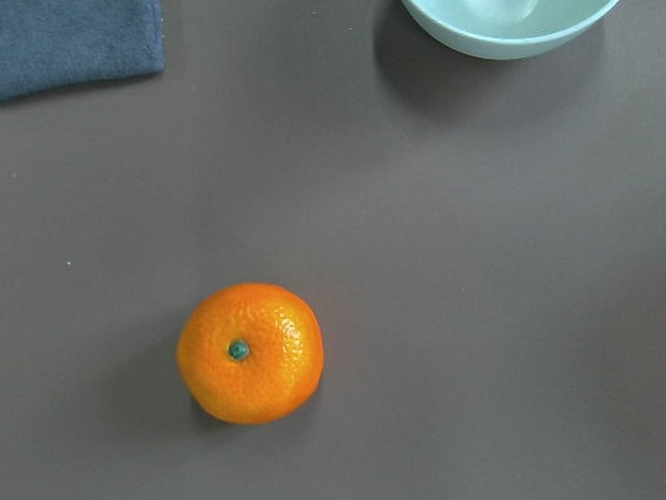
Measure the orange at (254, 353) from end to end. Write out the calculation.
True size ≈ 7.1 cm
Edges: (177, 353), (322, 353)
Apparent size = 322 − 177 = 145 px
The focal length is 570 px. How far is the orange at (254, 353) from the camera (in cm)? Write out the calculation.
Distance = focal length × true size / apparent size = 570 × 7.1 / 145 = 27.9 cm
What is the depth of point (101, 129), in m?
0.354
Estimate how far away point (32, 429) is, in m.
0.324
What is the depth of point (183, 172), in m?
0.345
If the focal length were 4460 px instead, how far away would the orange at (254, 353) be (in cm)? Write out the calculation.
Distance = focal length × true size / apparent size = 4460 × 7.1 / 145 = 218.4 cm
